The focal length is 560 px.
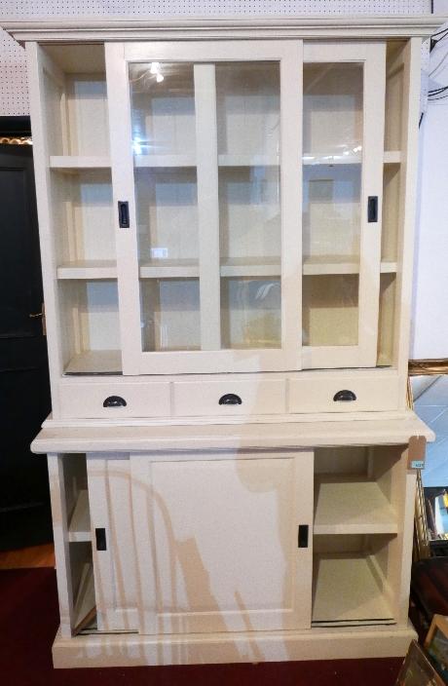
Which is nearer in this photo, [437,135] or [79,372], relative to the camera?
[79,372]

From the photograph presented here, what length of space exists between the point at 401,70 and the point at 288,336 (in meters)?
0.98

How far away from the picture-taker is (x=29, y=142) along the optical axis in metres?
2.58

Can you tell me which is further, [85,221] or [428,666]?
[85,221]

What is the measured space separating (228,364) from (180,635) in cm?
103

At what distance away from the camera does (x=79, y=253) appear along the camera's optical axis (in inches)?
87.7

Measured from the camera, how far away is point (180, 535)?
200 cm

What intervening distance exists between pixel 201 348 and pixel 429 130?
1376mm

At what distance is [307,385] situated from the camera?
201 centimetres

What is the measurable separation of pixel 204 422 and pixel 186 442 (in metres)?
0.13

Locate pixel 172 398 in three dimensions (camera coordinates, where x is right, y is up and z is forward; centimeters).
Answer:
(-18, -20, 201)

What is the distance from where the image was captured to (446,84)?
2355 mm

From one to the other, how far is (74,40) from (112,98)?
0.21 meters

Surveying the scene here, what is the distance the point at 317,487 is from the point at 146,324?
0.99 meters

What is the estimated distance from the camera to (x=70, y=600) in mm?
2051

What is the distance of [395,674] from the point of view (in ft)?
6.59

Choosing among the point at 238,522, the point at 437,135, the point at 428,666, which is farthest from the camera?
the point at 437,135

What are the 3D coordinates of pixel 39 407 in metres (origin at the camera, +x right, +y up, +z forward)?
(-0.95, -0.33, 2.87)

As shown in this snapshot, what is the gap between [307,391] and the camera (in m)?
2.01

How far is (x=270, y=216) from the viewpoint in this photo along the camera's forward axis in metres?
2.03

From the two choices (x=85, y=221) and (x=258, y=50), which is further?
(x=85, y=221)

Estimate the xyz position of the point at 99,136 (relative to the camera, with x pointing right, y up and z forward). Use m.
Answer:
(-0.48, 0.79, 2.15)

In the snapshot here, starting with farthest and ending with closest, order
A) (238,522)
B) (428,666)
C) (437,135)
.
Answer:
(437,135), (238,522), (428,666)
